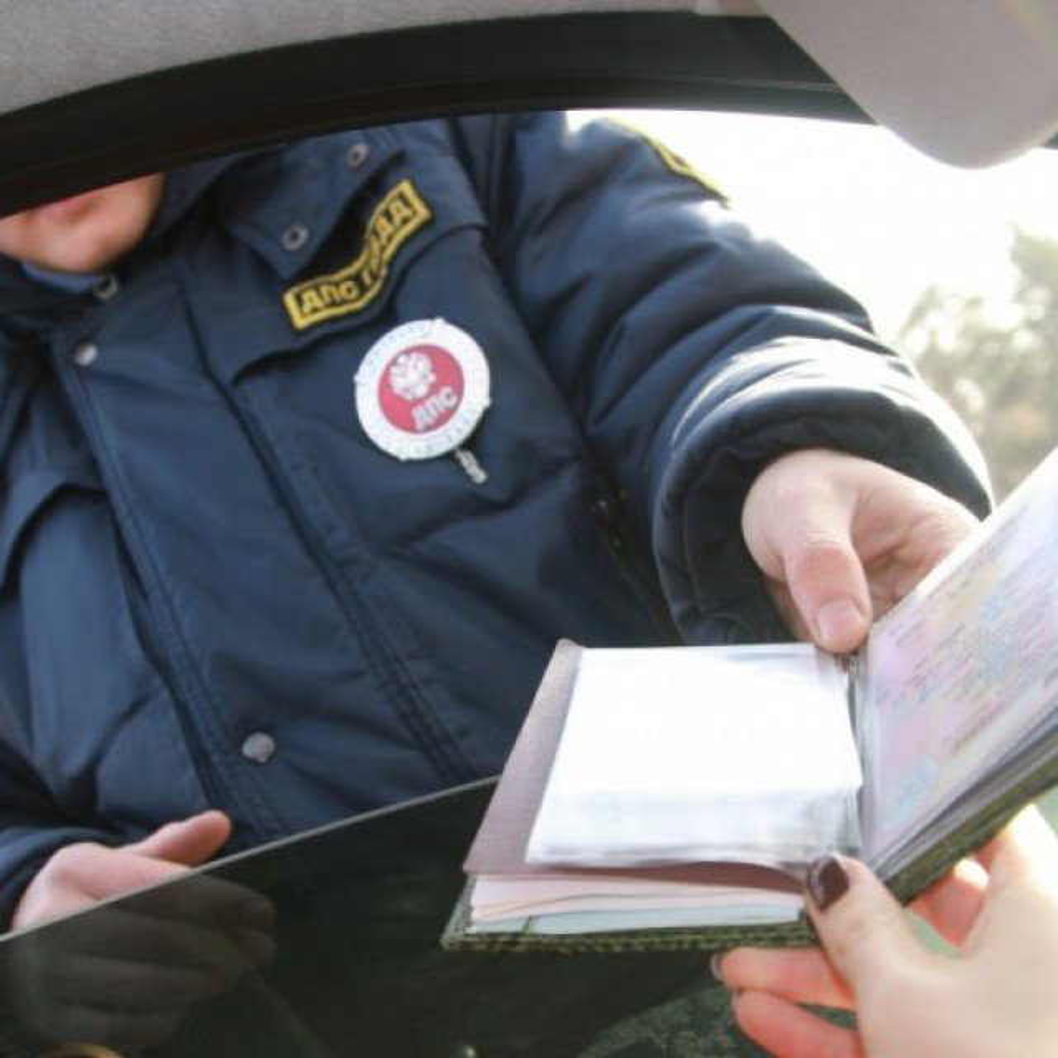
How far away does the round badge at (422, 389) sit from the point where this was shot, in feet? 3.9 ft.
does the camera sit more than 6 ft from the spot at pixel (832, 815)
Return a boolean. False
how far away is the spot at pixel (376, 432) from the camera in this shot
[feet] 4.0 ft.
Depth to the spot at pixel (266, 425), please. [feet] 4.0 ft.
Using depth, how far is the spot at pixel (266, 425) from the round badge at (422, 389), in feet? 0.3 ft.
